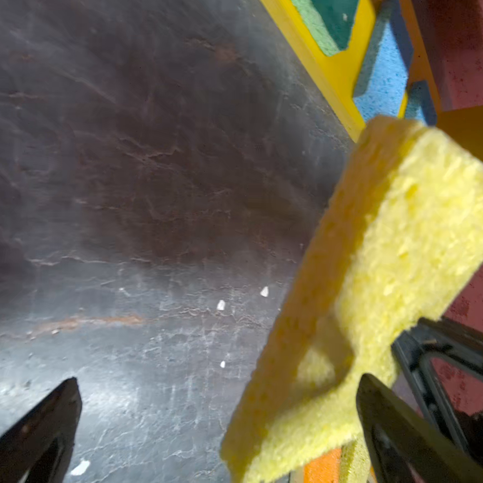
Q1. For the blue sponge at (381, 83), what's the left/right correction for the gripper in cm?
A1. 16.9 right

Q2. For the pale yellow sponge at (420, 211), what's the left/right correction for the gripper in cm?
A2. 5.5 right

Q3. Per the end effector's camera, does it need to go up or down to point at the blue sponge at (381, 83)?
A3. up

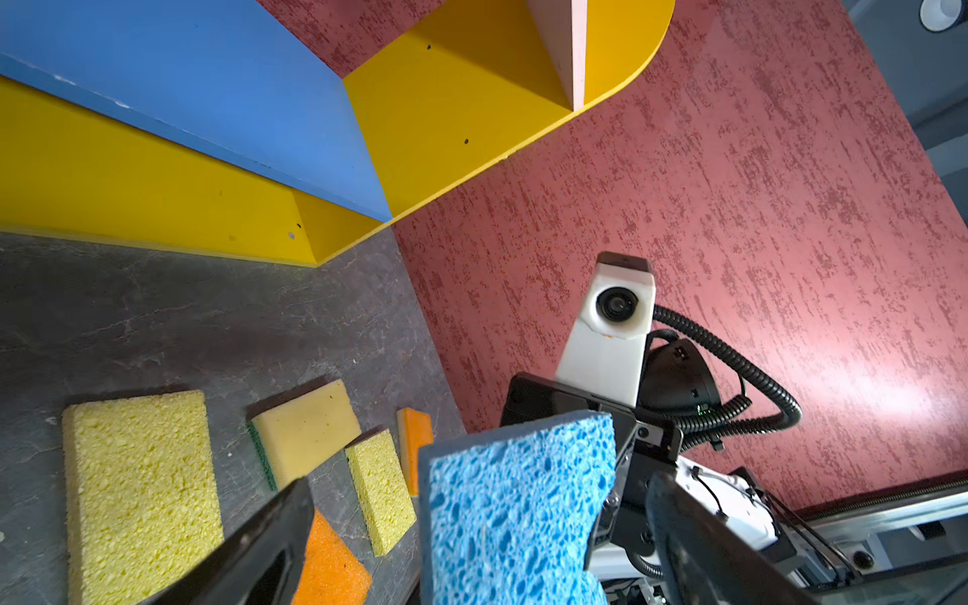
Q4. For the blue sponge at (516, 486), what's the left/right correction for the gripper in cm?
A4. 1.2 right

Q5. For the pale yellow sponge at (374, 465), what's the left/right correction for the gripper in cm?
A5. 12.9 left

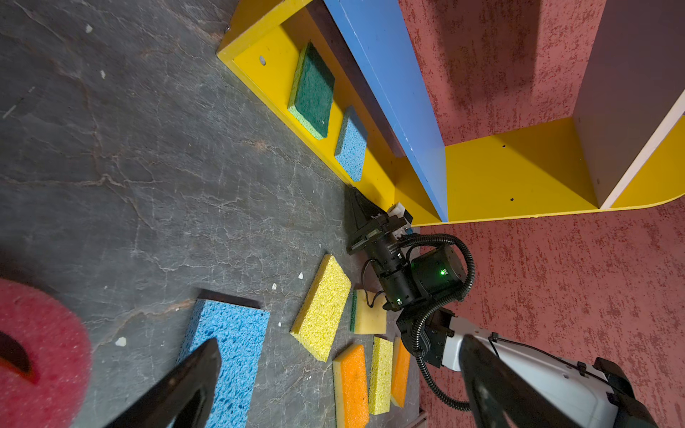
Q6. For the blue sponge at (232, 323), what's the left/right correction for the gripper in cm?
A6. 9.9 left

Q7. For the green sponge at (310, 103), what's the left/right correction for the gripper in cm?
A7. 3.7 left

